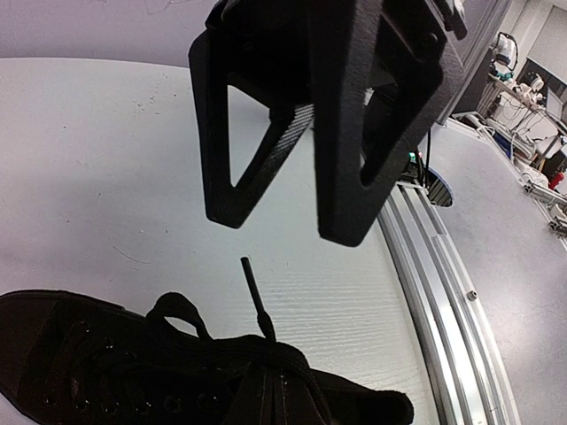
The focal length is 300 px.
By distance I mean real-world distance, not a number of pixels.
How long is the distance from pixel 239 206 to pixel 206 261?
0.445ft

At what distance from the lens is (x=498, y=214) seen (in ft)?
1.344

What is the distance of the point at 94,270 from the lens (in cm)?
19.8

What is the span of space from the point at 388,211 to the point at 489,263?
0.527 ft

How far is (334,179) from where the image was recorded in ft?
0.227

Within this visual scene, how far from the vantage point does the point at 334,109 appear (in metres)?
0.065

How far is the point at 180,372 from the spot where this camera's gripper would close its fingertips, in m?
0.058

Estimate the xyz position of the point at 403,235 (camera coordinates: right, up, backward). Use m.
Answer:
(0.140, -0.032, -0.310)

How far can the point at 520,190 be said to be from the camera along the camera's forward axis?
52.8 cm

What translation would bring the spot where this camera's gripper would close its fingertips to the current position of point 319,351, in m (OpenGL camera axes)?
(0.032, -0.056, -0.113)

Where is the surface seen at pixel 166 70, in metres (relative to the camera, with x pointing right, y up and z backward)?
(-0.185, 0.232, -0.454)

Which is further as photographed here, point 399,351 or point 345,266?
point 345,266

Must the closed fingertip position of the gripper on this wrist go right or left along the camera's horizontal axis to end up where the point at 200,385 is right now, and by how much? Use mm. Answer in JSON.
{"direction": "left", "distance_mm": 34}

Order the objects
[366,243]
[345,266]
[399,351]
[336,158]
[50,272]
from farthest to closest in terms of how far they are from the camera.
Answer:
[366,243]
[345,266]
[399,351]
[50,272]
[336,158]

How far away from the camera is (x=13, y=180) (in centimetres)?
22.3

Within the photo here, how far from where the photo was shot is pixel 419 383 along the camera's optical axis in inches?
7.93

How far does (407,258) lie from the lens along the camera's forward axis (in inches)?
11.19

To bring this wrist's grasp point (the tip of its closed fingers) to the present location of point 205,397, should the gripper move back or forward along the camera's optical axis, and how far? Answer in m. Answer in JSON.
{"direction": "forward", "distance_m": 0.021}

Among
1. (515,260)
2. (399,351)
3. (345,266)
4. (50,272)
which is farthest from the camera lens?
(515,260)

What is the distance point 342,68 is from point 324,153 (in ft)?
0.066

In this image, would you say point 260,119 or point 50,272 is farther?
point 260,119

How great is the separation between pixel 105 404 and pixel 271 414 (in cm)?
10.3

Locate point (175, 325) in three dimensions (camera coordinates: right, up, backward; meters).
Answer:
(-0.069, -0.082, -0.190)

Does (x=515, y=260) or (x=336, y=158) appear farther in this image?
(x=515, y=260)

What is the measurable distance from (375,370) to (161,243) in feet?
0.654

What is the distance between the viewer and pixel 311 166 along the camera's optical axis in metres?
0.366

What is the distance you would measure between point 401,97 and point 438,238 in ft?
0.921
